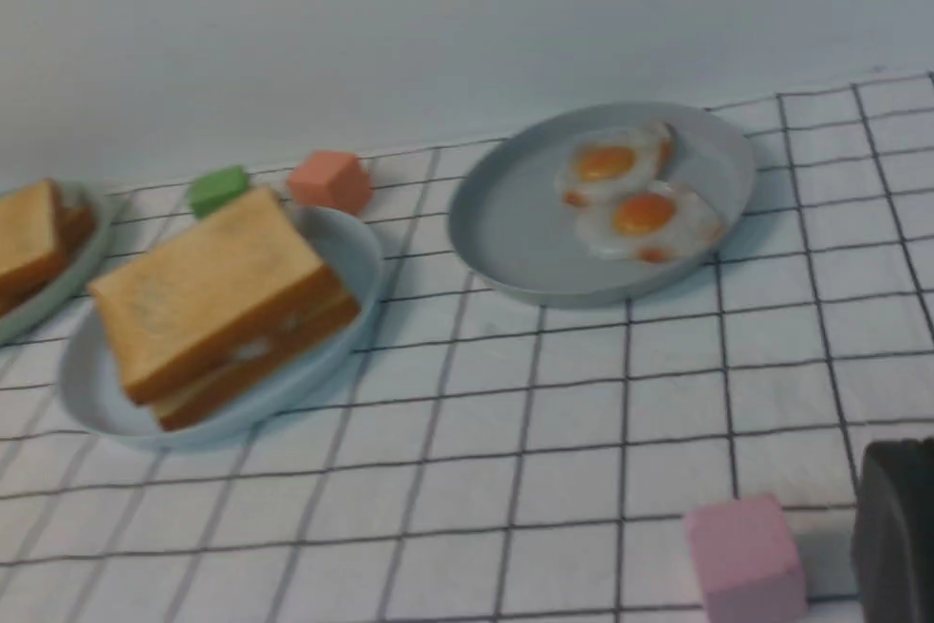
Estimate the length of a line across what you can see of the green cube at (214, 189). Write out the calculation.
Actual size ~ 4.1 cm
Edge pixels: (189, 205), (244, 171)
Apparent size = sqrt((244 - 189)**2 + (205 - 171)**2) = 65 px
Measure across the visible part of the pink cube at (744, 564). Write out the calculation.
Actual size ~ 3.5 cm
Edge pixels: (697, 576), (797, 551)
Apparent size = sqrt((797 - 697)**2 + (576 - 551)**2) = 103 px
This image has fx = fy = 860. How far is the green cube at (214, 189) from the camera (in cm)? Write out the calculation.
Depth = focal length * actual size / apparent size = 860 * 4.1 / 65 = 54.2 cm
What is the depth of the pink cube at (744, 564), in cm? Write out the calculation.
Depth = focal length * actual size / apparent size = 860 * 3.5 / 103 = 29.2 cm
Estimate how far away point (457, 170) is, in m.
0.595
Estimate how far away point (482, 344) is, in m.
0.461
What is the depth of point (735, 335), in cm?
42.8
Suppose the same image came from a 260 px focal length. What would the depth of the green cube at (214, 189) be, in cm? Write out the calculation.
Depth = focal length * actual size / apparent size = 260 * 4.1 / 65 = 16.4 cm
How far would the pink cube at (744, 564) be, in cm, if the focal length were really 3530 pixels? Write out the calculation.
Depth = focal length * actual size / apparent size = 3530 * 3.5 / 103 = 120.0 cm
